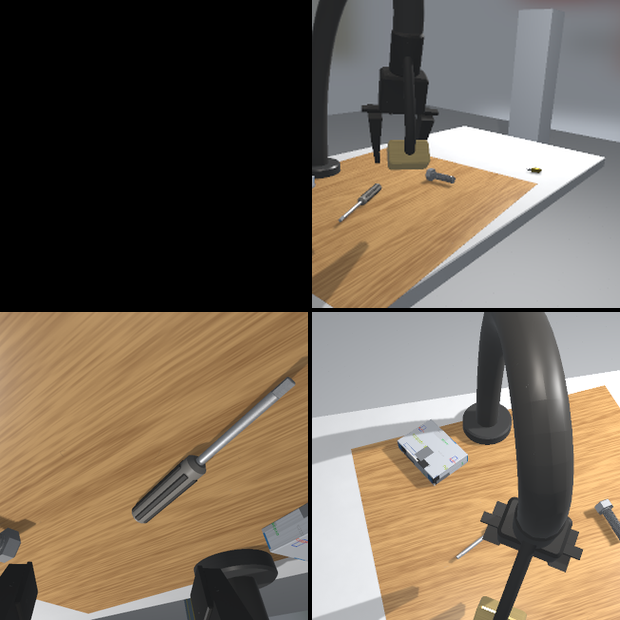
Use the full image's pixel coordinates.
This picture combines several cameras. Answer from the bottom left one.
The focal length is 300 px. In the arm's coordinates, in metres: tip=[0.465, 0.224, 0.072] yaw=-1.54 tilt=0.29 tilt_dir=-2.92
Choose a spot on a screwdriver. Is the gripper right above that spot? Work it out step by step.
Screwdriver: pixel (196, 464)
Spot straight below the gripper: (108, 400)
Gap right in the picture ~ 0.057 m
Gap up in the picture ~ -0.043 m
Picture right, in the arm's axes = (cos(yaw), sin(yaw)) = (cos(-1.54), sin(-1.54)) = (0.031, -1.000)
Picture up, in the arm's axes = (-sin(yaw), cos(yaw)) = (1.000, 0.031)
Move = gap right * picture right + gap up * picture up = 0.057 * (0.031, -1.000) + (-0.043) * (1.000, 0.031) = (-0.041, -0.058) m
New position = tip + move = (0.465, 0.224) + (-0.041, -0.058) = (0.424, 0.166) m
Distance to move = sqrt((-0.041)**2 + (-0.058)**2) = 0.071 m
Lined up (within 0.02 m)? 0.071 >= 0.02, so no
